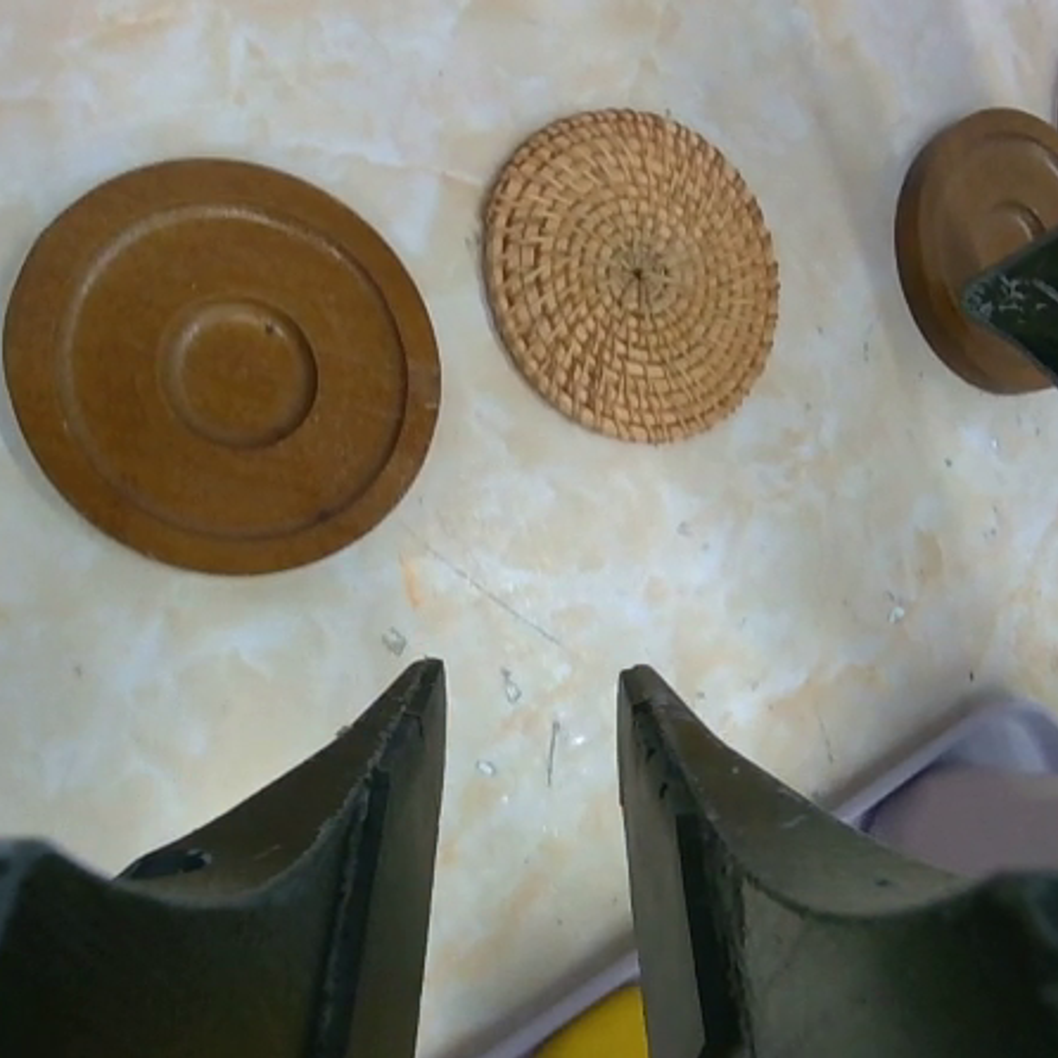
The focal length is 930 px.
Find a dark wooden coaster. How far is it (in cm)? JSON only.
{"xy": [224, 361], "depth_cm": 24.4}
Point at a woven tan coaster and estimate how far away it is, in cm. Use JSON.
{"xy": [632, 271], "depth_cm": 29.3}
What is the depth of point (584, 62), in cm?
29.3
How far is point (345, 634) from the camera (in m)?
0.26
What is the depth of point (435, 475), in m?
0.27
